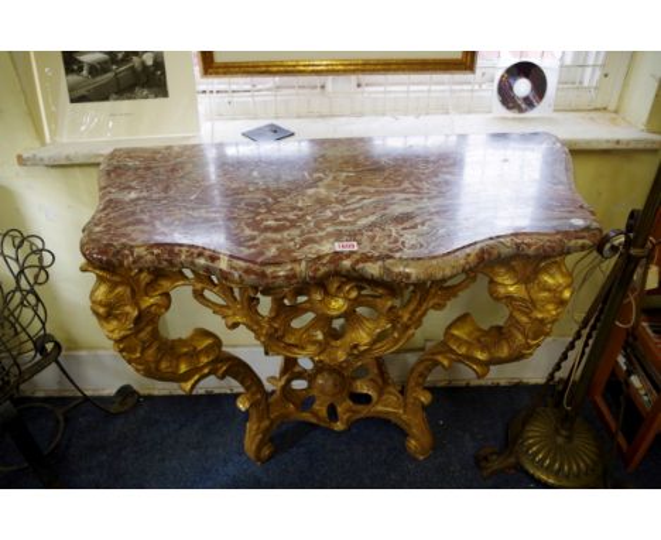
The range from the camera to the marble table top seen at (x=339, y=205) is 152 cm.
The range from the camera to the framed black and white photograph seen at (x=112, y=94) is 186 cm.
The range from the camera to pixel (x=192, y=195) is 156 cm.
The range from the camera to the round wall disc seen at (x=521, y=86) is 193 cm.
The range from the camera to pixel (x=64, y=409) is 216 cm.
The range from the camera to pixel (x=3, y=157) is 185 cm.
